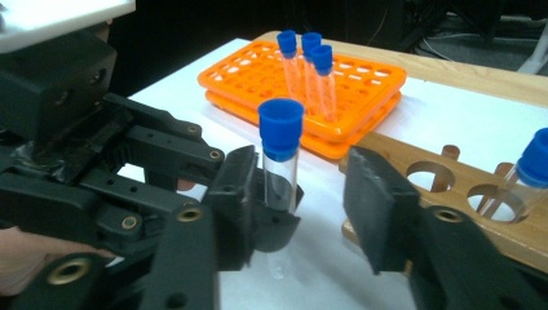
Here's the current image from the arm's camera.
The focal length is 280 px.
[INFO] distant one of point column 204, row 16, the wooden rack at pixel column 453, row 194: Point column 204, row 16.
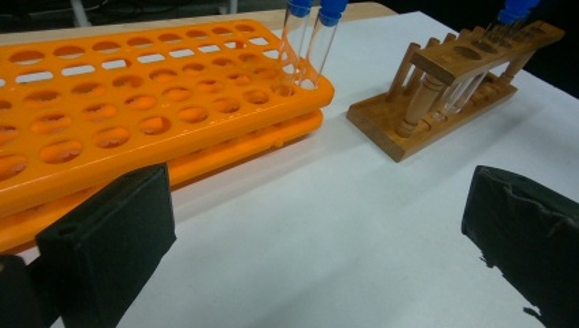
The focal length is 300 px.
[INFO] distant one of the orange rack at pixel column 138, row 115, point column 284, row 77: Point column 284, row 77.
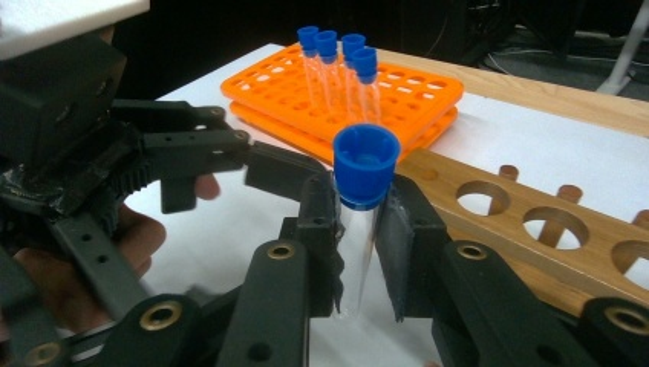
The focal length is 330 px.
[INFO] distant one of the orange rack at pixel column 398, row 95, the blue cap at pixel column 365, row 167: The orange rack.
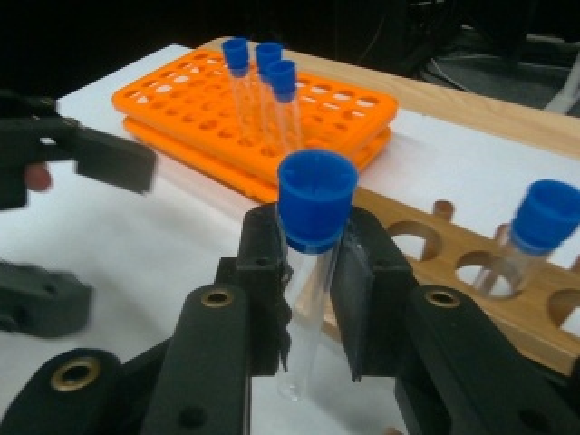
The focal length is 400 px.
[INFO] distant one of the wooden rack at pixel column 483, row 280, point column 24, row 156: Point column 24, row 156.
